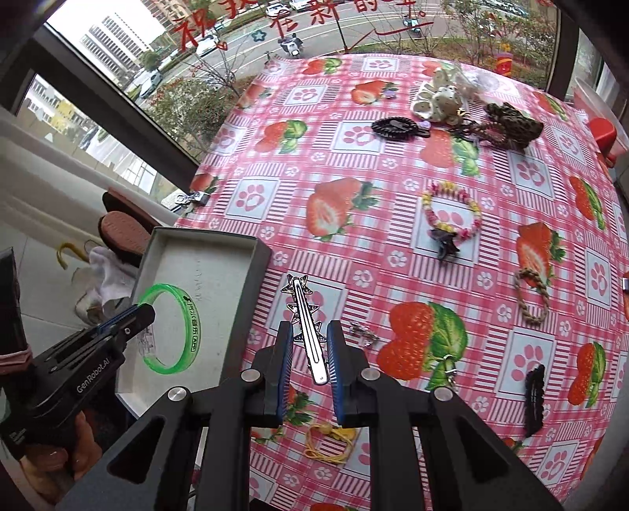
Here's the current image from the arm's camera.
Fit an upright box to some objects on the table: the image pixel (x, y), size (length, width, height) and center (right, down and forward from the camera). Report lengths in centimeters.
- black hair clip: [445, 239], [3.2, 2.3, 2.6], [13.0, -1.6, 21.5] cm

